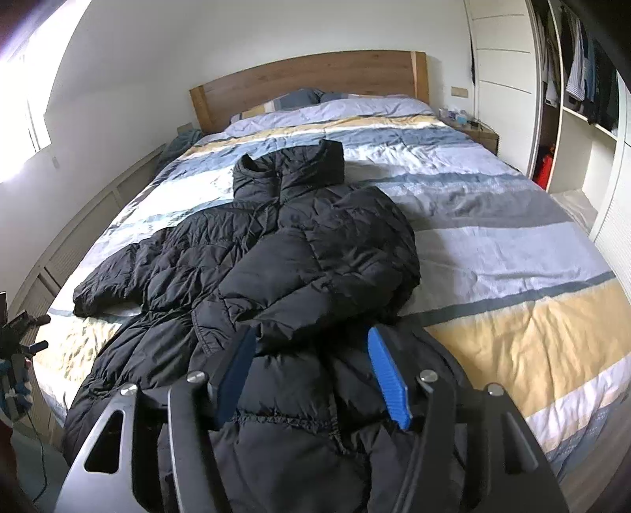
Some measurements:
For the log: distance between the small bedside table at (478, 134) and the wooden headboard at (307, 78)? 130.1 cm
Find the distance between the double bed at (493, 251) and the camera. 35.4 cm
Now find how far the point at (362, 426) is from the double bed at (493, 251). 37.5 cm
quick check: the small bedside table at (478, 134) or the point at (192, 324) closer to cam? The point at (192, 324)
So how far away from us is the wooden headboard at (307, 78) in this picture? 136.4 cm
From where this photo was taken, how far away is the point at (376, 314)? 27.6 cm
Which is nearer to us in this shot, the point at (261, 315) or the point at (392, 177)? The point at (261, 315)
